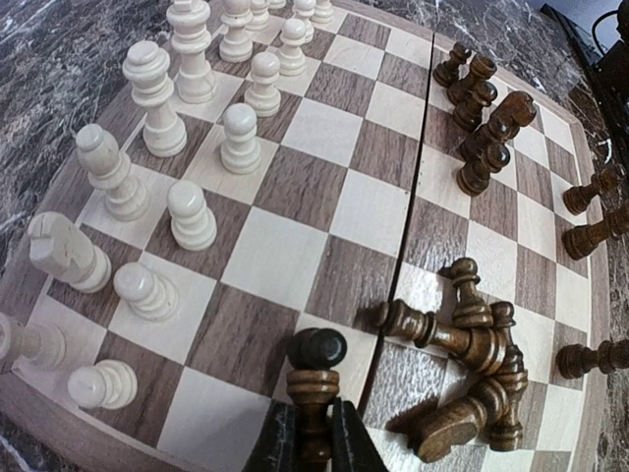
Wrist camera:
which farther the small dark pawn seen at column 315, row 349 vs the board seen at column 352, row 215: The board
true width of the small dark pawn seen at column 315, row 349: 0.012 m
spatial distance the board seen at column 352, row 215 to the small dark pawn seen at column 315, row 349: 0.056 m
